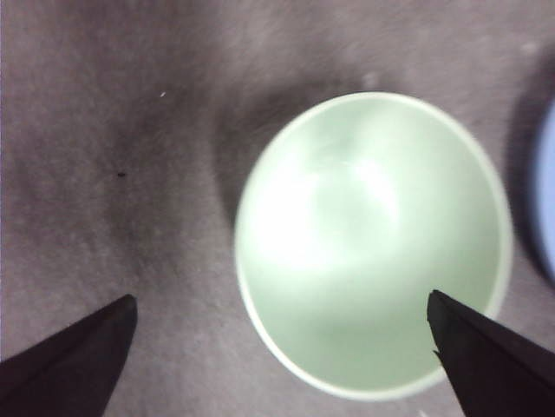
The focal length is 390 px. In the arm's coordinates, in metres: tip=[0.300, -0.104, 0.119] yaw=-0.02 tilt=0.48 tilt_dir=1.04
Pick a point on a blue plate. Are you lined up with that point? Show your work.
Blue plate: at (542, 162)
Spot straight below the gripper: (258, 283)
Gap right in the picture ≈ 0.185 m
Gap up in the picture ≈ 0.064 m
Picture right, in the arm's axes = (cos(yaw), sin(yaw)) = (cos(-0.02), sin(-0.02)) = (1.000, -0.020)
Picture up, in the arm's axes = (-sin(yaw), cos(yaw)) = (0.020, 1.000)
Move = gap right * picture right + gap up * picture up = 0.185 * (1.000, -0.020) + 0.064 * (0.020, 1.000) = (0.186, 0.060) m
Goal = tip + move = (0.300, -0.104) + (0.186, 0.060) = (0.486, -0.044) m
Distance to move = sqrt(0.186^2 + 0.060^2) = 0.195 m
Lined up (within 0.02 m)? 0.195 >= 0.02, so no
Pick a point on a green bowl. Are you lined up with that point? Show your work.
Green bowl: at (373, 208)
Spot straight below the gripper: (258, 283)
Gap right in the picture ≈ 0.079 m
Gap up in the picture ≈ 0.037 m
Picture right, in the arm's axes = (cos(yaw), sin(yaw)) = (cos(-0.02), sin(-0.02)) = (1.000, -0.020)
Picture up, in the arm's axes = (-sin(yaw), cos(yaw)) = (0.020, 1.000)
Move = gap right * picture right + gap up * picture up = 0.079 * (1.000, -0.020) + 0.037 * (0.020, 1.000) = (0.080, 0.035) m
Goal = tip + move = (0.300, -0.104) + (0.080, 0.035) = (0.380, -0.069) m
Distance to move = sqrt(0.080^2 + 0.035^2) = 0.087 m
Lined up (within 0.02 m)? 0.087 >= 0.02, so no
